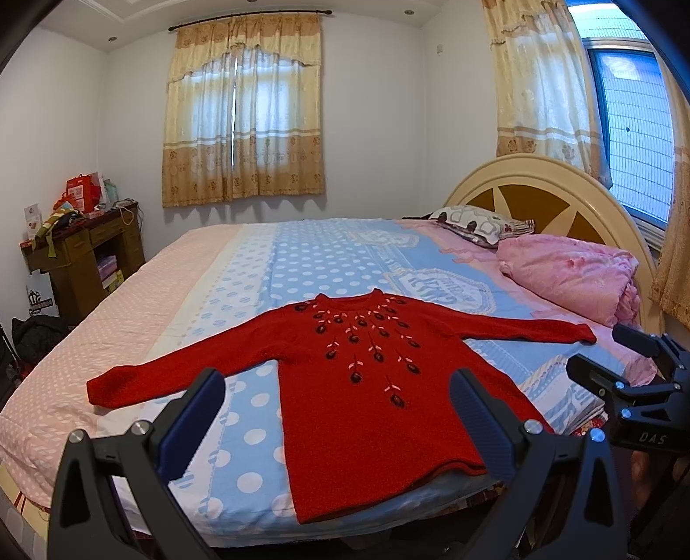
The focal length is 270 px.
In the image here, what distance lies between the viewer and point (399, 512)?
0.680 ft

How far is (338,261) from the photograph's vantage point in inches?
37.68

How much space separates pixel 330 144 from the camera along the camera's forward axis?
221.8 centimetres

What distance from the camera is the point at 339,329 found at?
56.2 centimetres

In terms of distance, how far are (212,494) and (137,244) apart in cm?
261.4

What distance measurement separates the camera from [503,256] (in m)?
0.887

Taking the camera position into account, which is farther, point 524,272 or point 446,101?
point 446,101

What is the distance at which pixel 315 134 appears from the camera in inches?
83.12

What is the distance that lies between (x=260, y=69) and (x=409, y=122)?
148.0 cm

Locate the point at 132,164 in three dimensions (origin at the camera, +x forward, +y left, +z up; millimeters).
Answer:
(1810, 2036, 1157)

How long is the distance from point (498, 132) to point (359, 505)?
188.6 centimetres

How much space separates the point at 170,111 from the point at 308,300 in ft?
7.908

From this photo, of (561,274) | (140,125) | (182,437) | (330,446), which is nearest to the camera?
(182,437)

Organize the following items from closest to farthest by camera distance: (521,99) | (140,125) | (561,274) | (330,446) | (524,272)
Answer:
(330,446)
(561,274)
(524,272)
(521,99)
(140,125)

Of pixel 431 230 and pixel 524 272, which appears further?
pixel 431 230

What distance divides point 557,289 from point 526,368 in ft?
1.491

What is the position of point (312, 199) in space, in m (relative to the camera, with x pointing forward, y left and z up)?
(2.389, 0.299, 0.749)

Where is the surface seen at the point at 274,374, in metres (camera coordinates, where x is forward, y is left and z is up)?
(0.424, 0.119, -0.160)

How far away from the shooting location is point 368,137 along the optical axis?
224.3cm

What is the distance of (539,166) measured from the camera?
3.475ft

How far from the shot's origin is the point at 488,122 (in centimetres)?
141.0

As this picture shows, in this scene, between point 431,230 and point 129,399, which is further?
point 431,230

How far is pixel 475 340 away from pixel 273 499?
47.8cm
